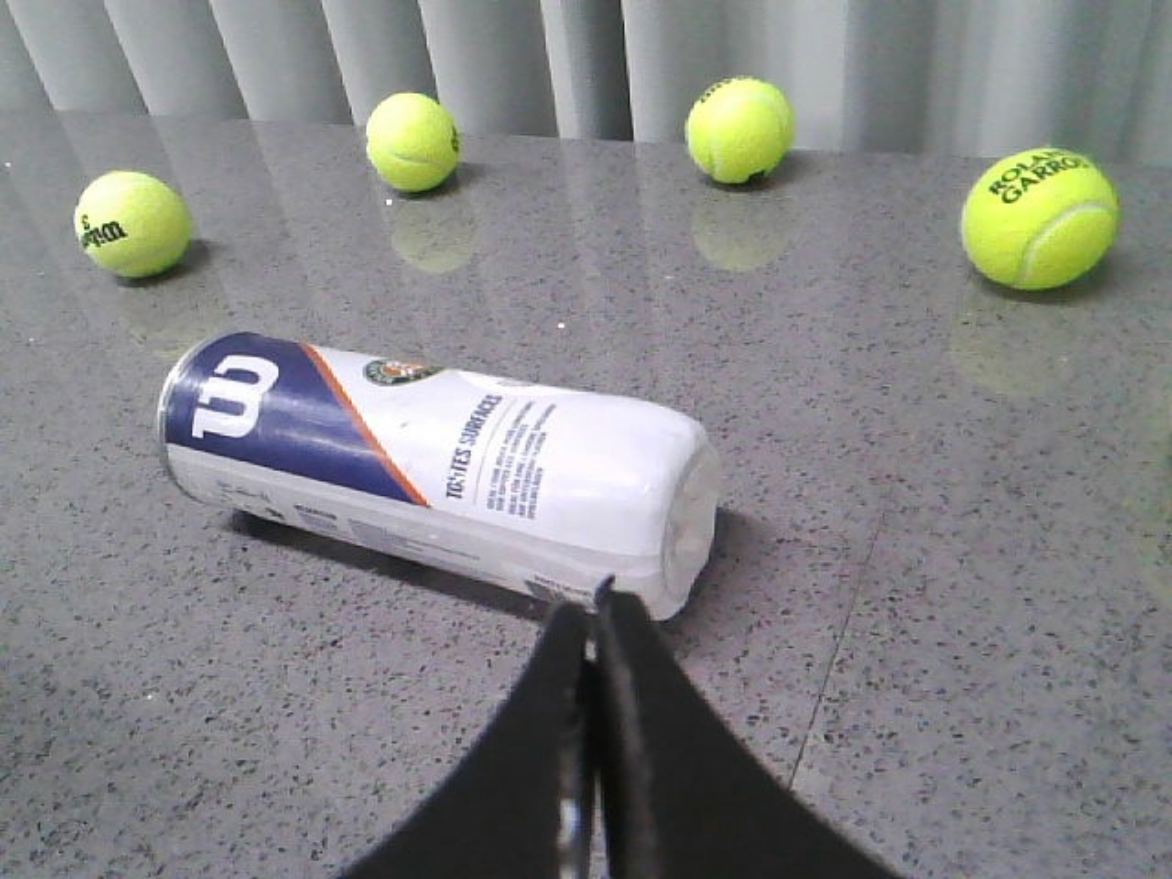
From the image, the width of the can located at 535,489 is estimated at 7.0 centimetres.
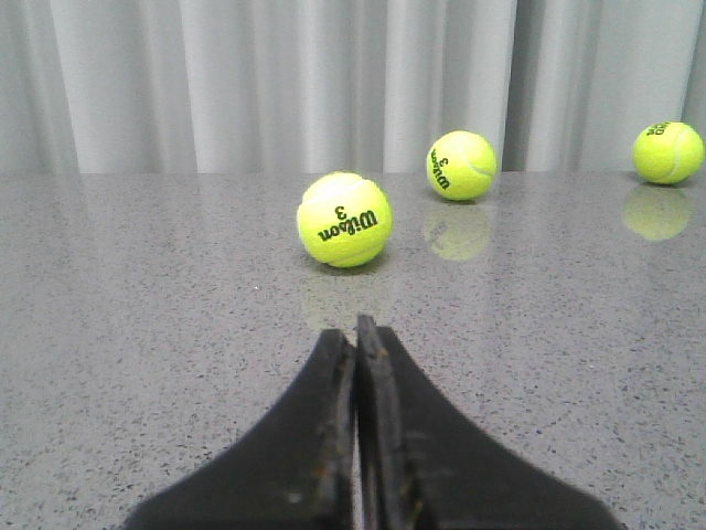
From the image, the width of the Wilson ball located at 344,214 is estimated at 6.9 centimetres.
